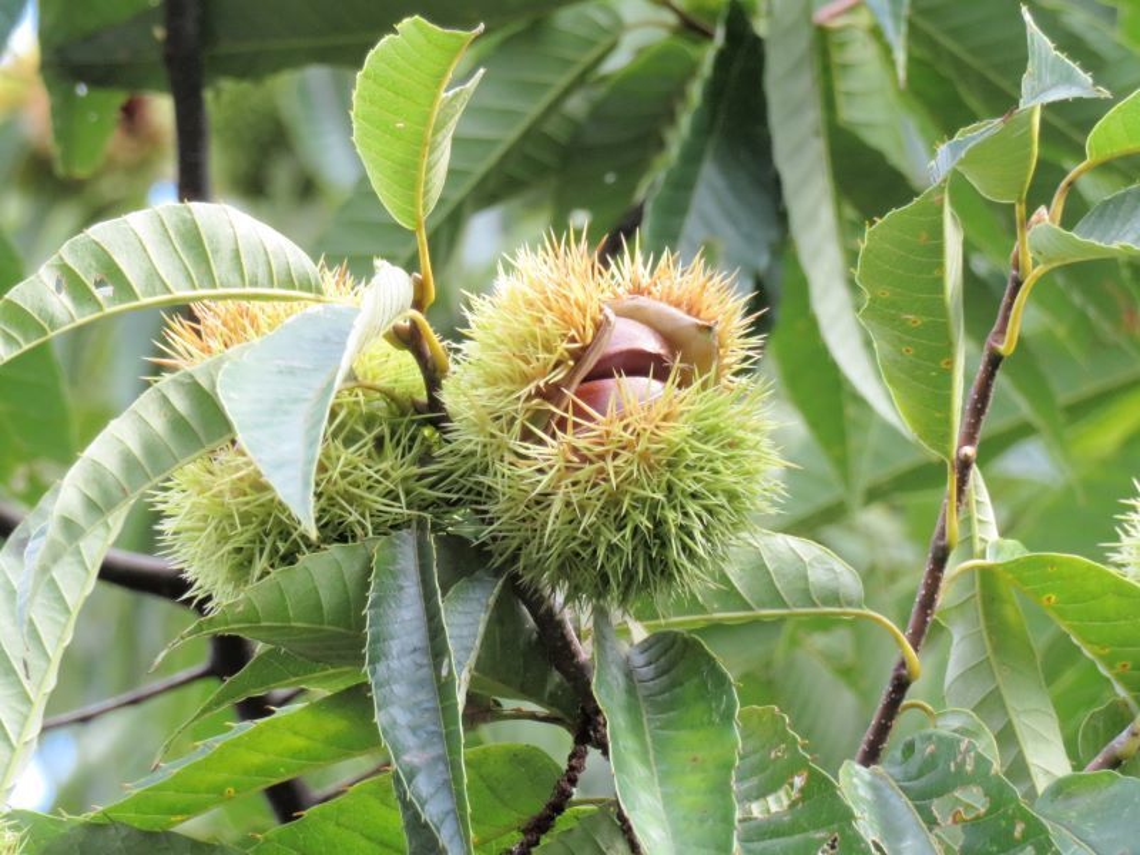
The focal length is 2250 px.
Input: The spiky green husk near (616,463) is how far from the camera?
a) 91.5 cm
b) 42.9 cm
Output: b
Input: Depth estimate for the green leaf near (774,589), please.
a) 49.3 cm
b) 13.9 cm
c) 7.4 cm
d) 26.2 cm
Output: a
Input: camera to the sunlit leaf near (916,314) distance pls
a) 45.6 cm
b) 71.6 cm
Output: a
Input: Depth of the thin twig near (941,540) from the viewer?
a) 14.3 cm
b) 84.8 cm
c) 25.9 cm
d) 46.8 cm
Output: d
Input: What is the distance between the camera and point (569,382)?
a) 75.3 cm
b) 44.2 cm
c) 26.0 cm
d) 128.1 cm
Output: b
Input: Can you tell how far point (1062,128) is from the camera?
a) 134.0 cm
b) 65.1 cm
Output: b
